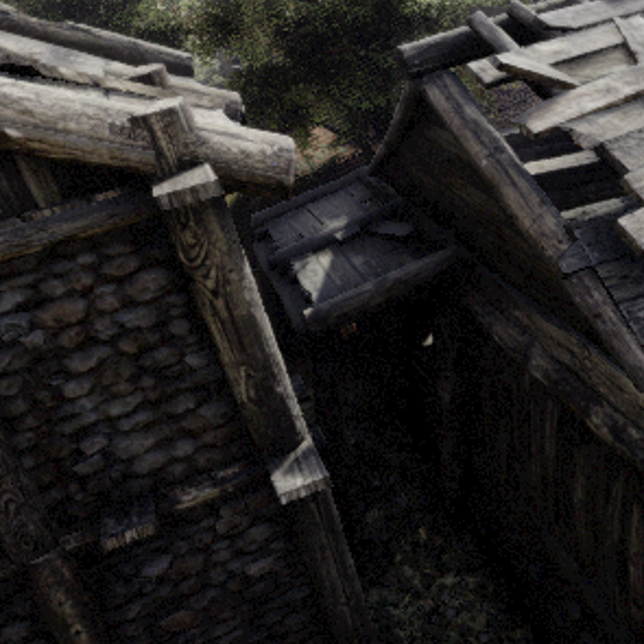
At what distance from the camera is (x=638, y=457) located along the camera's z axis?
6.29 meters

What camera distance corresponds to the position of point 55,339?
604 cm

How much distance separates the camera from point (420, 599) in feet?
35.0

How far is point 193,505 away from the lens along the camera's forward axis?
695cm

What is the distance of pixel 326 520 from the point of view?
7.47 meters

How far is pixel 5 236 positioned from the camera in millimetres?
5531

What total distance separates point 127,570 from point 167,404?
1.83 meters

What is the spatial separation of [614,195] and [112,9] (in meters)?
14.1

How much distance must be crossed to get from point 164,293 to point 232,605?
12.0 ft

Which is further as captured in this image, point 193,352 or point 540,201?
point 540,201

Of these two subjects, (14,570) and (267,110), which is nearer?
(14,570)

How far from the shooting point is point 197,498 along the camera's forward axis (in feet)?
22.7

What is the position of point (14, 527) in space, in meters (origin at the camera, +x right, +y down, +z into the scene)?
(-2.70, 1.79, 6.45)

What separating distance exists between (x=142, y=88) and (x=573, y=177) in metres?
7.79

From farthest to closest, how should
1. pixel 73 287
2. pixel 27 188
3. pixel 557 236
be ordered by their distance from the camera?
pixel 557 236 > pixel 73 287 > pixel 27 188

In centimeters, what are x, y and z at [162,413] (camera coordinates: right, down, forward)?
(-146, 82, 659)

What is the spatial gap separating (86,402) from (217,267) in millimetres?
1701

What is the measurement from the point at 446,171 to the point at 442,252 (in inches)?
46.4

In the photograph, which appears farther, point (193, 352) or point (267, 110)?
point (267, 110)

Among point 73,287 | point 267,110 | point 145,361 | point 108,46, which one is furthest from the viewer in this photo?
point 267,110

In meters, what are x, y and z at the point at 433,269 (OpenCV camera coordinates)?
(1.56, -0.75, 9.63)

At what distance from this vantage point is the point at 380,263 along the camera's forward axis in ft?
34.3

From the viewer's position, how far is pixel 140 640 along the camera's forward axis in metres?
7.54
